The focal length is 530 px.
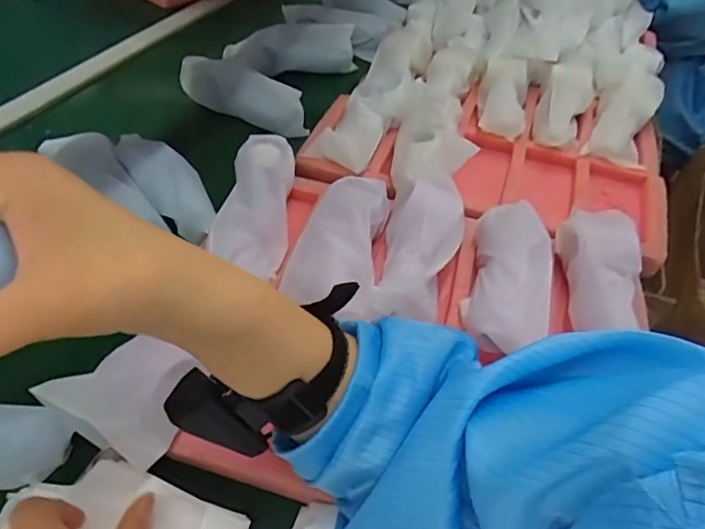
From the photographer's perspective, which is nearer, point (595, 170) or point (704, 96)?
point (595, 170)

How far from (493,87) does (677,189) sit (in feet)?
1.990

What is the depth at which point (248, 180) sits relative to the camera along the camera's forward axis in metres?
0.521

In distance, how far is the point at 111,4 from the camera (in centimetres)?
95.0

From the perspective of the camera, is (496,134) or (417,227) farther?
(496,134)

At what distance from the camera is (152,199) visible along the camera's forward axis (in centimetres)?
55.9

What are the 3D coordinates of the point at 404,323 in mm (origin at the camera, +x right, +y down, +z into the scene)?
(35, 39, 354)

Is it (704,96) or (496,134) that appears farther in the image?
(704,96)

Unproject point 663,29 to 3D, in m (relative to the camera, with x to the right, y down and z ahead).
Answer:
(0.604, -0.456, 1.024)

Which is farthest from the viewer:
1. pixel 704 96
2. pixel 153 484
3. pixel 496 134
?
pixel 704 96

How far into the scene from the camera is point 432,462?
303mm

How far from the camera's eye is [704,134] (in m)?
1.178

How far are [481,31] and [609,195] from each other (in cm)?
36.4

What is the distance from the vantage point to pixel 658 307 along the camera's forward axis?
780mm

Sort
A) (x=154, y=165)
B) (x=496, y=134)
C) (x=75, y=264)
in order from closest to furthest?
(x=75, y=264) < (x=154, y=165) < (x=496, y=134)

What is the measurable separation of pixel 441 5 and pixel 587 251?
54.0cm

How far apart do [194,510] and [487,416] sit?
0.666ft

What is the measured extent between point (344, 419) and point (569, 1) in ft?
2.658

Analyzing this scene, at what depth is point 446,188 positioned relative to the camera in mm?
543

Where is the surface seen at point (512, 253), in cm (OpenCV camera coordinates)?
(14.7, -1.0, 48.4)

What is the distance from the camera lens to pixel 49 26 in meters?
0.955

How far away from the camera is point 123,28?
943 mm

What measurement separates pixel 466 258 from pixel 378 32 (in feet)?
1.672
